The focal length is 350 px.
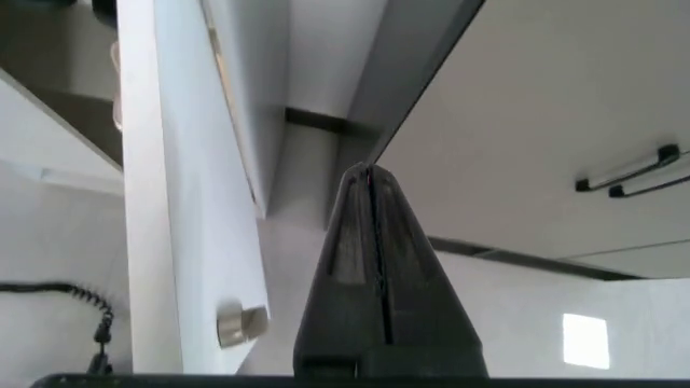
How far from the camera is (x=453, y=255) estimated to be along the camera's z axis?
108.1cm

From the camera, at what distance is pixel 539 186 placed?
1.661ft

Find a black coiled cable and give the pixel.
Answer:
(65, 288)

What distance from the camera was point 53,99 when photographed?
0.61 metres

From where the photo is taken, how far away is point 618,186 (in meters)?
0.47
